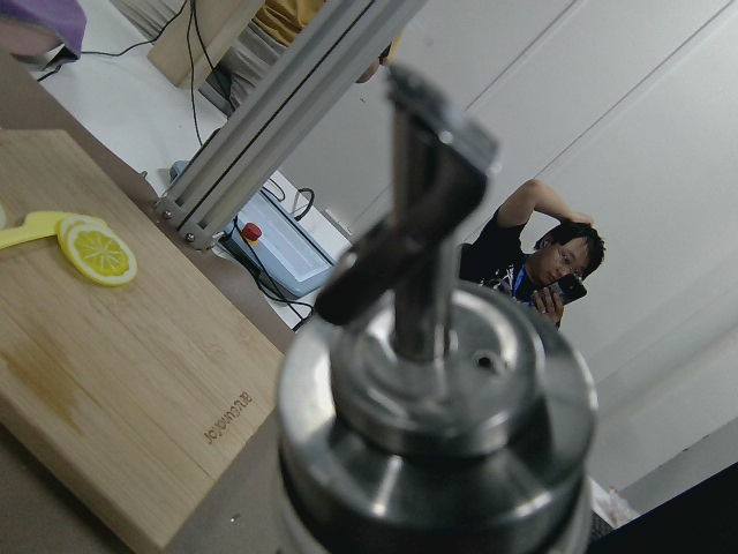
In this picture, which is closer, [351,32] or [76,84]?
[351,32]

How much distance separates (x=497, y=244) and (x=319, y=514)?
1.851 m

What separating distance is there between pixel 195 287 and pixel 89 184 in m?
0.133

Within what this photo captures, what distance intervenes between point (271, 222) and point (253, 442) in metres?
0.577

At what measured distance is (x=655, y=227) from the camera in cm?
234.1

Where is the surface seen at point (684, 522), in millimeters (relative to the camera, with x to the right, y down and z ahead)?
(347, 273, 587)

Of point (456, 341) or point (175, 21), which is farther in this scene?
point (175, 21)

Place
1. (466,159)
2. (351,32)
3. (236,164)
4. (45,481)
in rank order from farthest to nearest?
(236,164)
(351,32)
(45,481)
(466,159)

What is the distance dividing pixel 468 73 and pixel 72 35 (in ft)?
6.135

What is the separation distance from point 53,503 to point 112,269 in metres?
0.185

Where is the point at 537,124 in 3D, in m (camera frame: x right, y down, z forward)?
(0.731, -0.661, 2.329)

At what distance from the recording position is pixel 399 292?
0.416 feet

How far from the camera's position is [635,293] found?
7.918ft

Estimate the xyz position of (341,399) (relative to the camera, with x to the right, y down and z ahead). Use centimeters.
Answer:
(-0.7, 3.1, 13.3)

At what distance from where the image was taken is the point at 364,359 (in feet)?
0.450

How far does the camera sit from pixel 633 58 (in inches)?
86.61

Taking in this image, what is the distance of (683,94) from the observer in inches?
86.61

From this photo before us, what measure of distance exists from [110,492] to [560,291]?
1.489 metres

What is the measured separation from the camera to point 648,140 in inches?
89.16

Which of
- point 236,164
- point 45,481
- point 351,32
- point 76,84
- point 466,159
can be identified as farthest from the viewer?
point 76,84

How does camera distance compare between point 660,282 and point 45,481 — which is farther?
point 660,282

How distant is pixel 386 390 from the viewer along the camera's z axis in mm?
130

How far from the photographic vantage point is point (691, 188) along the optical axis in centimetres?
227.7
